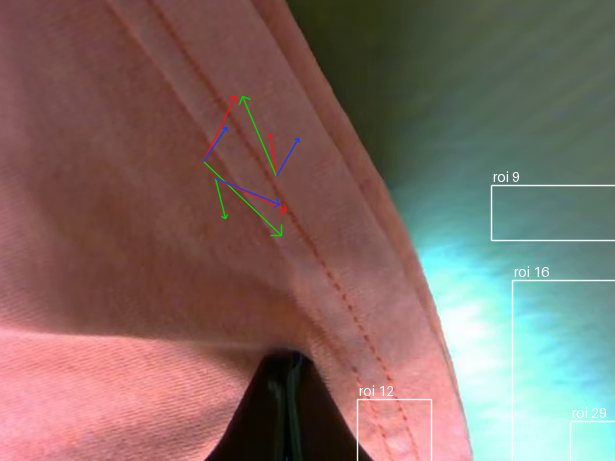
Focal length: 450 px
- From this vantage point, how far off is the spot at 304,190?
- 3 in
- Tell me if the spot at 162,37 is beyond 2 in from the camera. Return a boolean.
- true
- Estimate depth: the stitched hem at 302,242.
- 3 in
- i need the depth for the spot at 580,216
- 3 in
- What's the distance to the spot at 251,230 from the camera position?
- 3 in
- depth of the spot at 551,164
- 3 in
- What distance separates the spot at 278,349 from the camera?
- 4 in
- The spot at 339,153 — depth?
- 3 in
